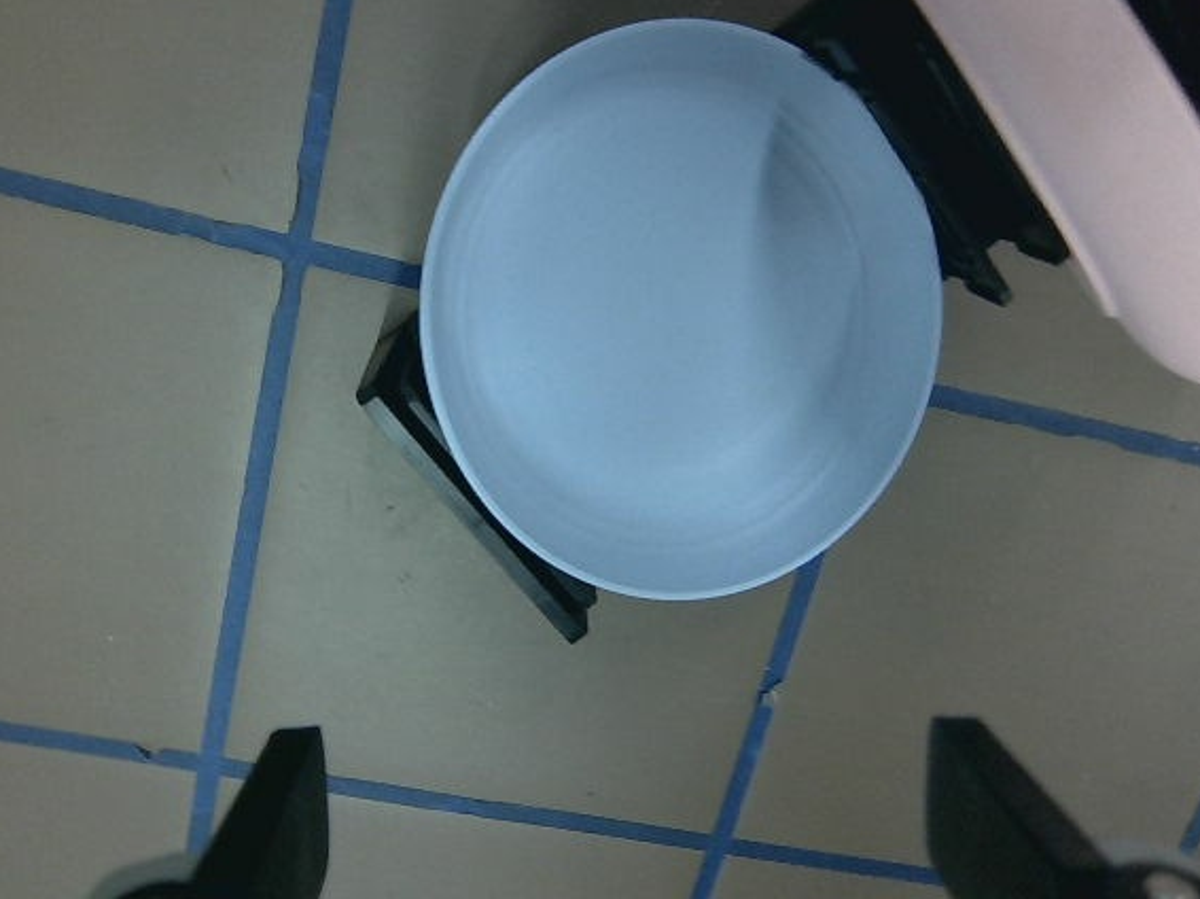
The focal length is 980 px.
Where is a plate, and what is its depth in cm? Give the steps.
Location: (679, 310)
Edges: (530, 77), (825, 545)
Span in pixels = √((825 - 530)² + (545 - 77)²) = 553 px
Actual span ≈ 19.9 cm
Distance from the camera = focal length × actual span / span in pixels = 980 × 19.9 / 553 = 35.3 cm
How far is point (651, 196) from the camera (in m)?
0.366
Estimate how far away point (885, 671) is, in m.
0.455
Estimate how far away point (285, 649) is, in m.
0.430
